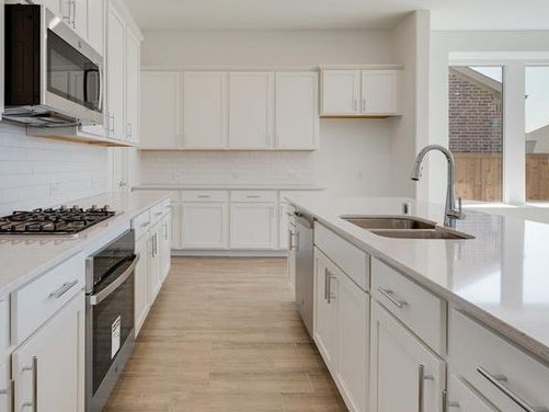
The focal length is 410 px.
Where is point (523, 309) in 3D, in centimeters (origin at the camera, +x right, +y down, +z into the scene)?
(47, 19, 89)

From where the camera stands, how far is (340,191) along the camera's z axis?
18.6 ft

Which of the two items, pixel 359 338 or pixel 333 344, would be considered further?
pixel 333 344

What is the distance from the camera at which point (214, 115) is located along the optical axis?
5019 millimetres

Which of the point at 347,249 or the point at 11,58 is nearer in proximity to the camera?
the point at 11,58

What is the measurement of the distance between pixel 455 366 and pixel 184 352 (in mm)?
1856

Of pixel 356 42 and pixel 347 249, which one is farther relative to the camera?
pixel 356 42

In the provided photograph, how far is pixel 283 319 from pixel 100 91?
2066 millimetres

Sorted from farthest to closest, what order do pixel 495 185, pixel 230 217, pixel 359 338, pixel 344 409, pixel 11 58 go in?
pixel 495 185, pixel 230 217, pixel 344 409, pixel 359 338, pixel 11 58

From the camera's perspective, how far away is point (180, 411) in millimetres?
2008

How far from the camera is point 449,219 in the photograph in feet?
7.07

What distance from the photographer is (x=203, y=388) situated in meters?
2.21

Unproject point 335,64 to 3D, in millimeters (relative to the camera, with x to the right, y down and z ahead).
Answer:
(761, -1861, 5337)

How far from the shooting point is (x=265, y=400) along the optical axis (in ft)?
7.06

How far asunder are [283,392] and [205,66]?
4.09 m

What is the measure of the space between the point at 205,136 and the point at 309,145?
1.30 meters

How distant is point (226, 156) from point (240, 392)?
11.8 ft

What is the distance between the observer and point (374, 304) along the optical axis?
160 centimetres

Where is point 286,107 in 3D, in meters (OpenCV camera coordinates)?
(0.12, -1.24, 5.11)

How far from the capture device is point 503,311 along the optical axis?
0.88 m

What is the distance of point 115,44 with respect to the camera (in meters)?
3.04

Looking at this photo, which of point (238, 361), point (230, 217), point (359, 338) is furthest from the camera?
point (230, 217)

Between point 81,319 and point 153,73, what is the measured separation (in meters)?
4.05
